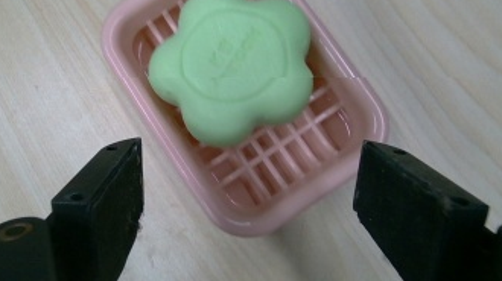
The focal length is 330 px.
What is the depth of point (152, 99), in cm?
14.1
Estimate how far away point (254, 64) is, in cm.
12.0
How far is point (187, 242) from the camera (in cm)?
16.7
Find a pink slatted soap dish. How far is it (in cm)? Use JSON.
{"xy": [350, 90], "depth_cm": 14.0}
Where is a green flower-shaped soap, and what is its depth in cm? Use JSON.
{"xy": [231, 82], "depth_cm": 12.0}
